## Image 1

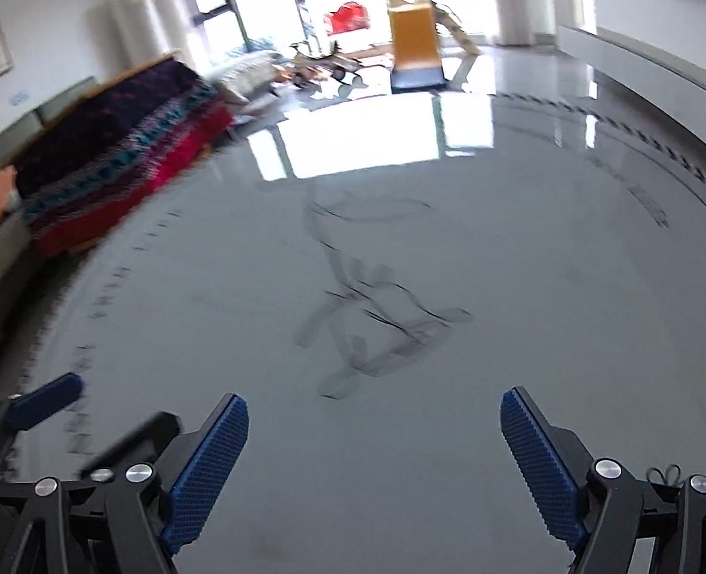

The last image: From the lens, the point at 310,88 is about 2.644 metres away.
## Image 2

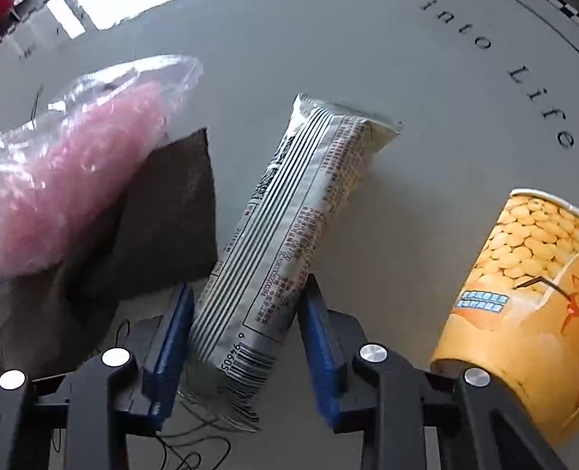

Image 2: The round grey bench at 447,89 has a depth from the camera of 0.154 metres.
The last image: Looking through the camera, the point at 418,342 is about 0.117 metres away.
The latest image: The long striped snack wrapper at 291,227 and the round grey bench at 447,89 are 0.116 metres apart.
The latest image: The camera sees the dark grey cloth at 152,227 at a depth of 0.120 metres.
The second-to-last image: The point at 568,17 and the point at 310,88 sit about 2.464 metres from each other.
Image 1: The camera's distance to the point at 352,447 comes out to 0.163 metres.
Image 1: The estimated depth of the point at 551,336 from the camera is 0.177 metres.
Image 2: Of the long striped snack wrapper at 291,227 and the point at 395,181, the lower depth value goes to the long striped snack wrapper at 291,227.
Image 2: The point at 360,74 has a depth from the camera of 0.165 metres.
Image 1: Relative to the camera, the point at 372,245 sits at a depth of 0.268 metres.
